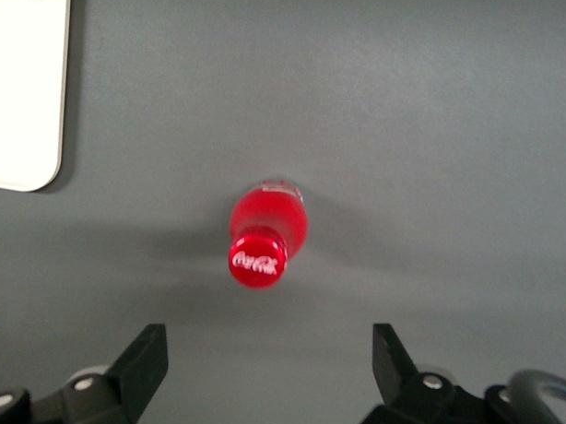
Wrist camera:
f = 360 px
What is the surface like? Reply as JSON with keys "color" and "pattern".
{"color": "grey", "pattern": "plain"}
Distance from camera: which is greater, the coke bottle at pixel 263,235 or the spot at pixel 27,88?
spot at pixel 27,88
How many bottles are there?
There is one bottle.
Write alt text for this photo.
A red Coca-Cola bottle seen from above on a plain grey surface, with black gripper fingers at the bottom edge and part of a white object in the top left corner.
